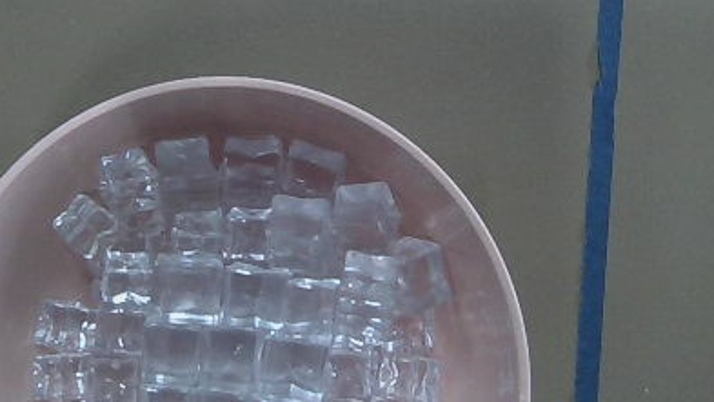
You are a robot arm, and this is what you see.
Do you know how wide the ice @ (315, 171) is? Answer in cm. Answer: 2.3 cm, roughly.
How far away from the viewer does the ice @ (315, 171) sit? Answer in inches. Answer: Roughly 13.1 in.
